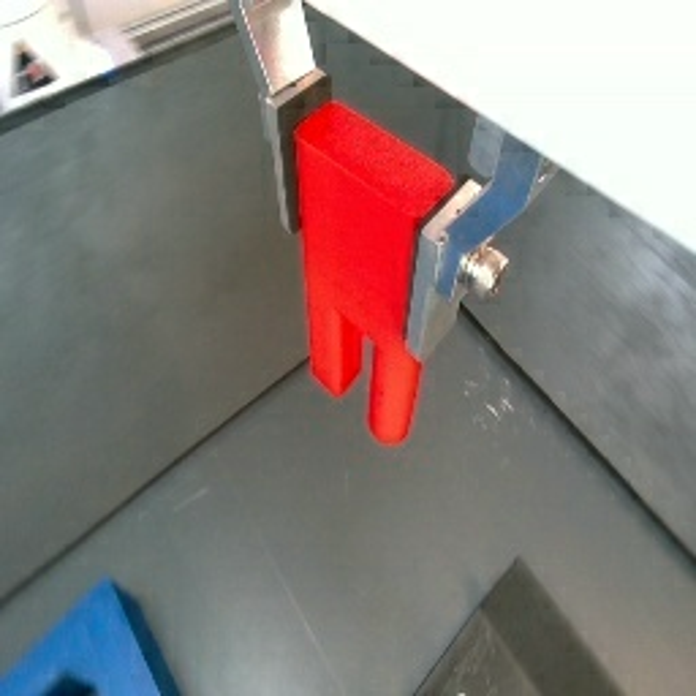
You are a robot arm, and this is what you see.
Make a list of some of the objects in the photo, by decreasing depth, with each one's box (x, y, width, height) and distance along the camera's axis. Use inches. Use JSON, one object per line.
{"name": "dark gray metal block", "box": [416, 560, 207, 136], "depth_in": 11.2}
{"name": "blue block", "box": [0, 579, 179, 117], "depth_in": 9.7}

